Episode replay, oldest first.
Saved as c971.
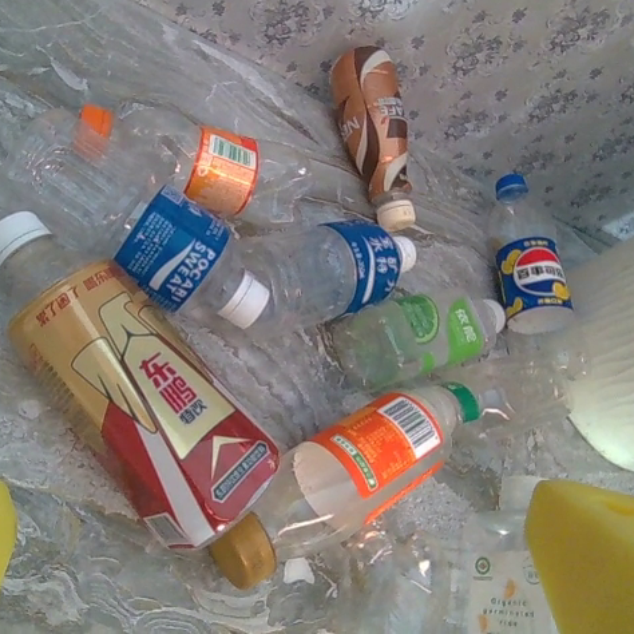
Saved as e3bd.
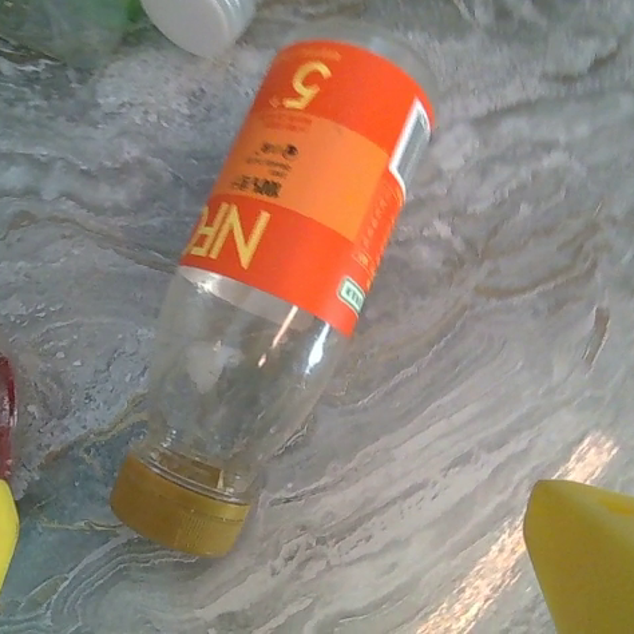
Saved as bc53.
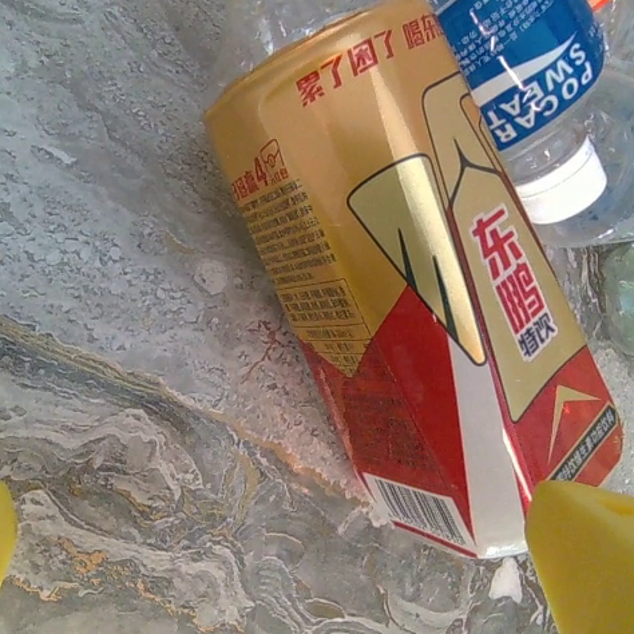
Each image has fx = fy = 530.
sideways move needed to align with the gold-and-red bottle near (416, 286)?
The side-to-side move that centers the gripper on the gold-and-red bottle near (416, 286) is 33 mm to the right.
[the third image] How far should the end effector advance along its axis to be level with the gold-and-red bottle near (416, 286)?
Measured along the approach axis, the fingertips are short of the gold-and-red bottle near (416, 286) by 41 mm.
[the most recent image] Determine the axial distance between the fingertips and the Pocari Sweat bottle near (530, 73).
The approach depth from the fingertips to the Pocari Sweat bottle near (530, 73) is about 95 mm.
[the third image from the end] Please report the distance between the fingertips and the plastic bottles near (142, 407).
The gap between the jaw tips and the plastic bottles near (142, 407) is about 152 mm.
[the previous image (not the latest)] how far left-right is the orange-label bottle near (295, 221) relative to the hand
The lateral move that lines the hand up with the orange-label bottle near (295, 221) is 7 mm to the right.
